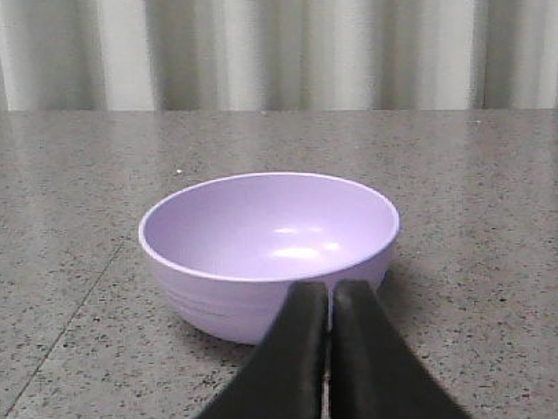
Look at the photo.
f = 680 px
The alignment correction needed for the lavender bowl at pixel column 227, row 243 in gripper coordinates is 5.8 cm left and 11.6 cm down.
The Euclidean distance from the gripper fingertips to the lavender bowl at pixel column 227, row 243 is 28.3 cm.
